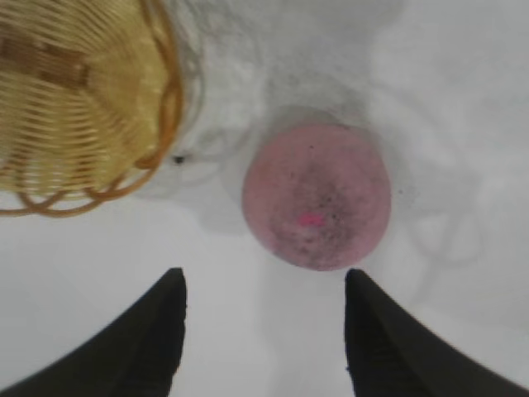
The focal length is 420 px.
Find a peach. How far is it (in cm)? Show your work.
Pixel: (316, 198)
Opposite edges: (242, 197), (391, 197)
Size in pixels = 391 − 242 = 149 px
Physical size ≈ 6.1 cm
Depth = focal length × physical size ÷ size in pixels = 420 × 6.1 ÷ 149 = 17.2 cm
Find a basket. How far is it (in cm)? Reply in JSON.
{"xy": [78, 108], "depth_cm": 19.1}
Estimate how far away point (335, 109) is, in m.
0.189
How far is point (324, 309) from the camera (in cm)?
22.4
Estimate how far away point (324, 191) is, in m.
0.156
